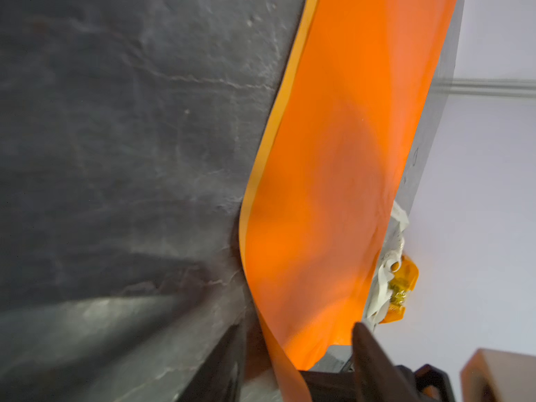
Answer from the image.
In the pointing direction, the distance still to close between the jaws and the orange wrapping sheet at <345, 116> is 98 mm.
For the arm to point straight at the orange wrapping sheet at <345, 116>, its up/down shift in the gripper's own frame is 68 mm up.
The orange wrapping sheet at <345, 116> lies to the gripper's right.
